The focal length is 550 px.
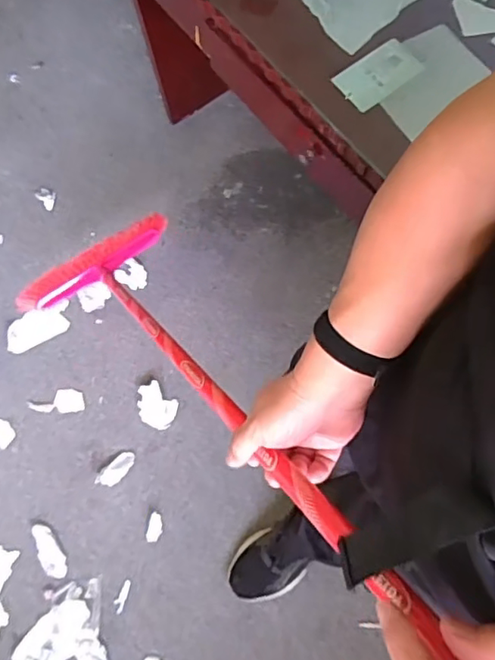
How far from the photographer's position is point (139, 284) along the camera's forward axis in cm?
142.6

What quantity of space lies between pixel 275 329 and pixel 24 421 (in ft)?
2.026

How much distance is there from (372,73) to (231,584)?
1.047 metres

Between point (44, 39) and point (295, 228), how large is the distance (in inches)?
40.41

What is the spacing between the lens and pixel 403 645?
0.352 metres

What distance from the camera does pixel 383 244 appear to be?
1.347ft

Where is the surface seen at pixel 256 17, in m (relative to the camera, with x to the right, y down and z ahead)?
(0.014, -0.451, 0.719)

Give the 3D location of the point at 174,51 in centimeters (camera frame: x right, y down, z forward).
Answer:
(-17.9, -68.7, 125.2)

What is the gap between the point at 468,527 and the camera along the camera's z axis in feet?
1.138

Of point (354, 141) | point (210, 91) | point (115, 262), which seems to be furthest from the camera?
point (210, 91)

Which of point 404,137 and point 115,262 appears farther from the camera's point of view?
point 115,262

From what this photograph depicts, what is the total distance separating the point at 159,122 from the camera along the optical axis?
1534mm

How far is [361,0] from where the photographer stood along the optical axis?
73.1 cm

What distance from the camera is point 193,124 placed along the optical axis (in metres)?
1.509

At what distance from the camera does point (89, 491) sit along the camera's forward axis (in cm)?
133.6

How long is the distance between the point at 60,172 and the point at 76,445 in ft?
2.345

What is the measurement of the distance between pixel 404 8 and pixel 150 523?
1.141 metres

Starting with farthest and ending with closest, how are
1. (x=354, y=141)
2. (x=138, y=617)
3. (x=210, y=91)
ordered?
(x=210, y=91) > (x=138, y=617) > (x=354, y=141)

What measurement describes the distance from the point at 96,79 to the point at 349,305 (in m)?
1.417

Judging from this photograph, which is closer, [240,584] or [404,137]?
[404,137]

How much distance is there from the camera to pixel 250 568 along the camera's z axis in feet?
4.149

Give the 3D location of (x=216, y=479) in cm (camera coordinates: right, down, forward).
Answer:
(-6.5, 31.4, 135.5)
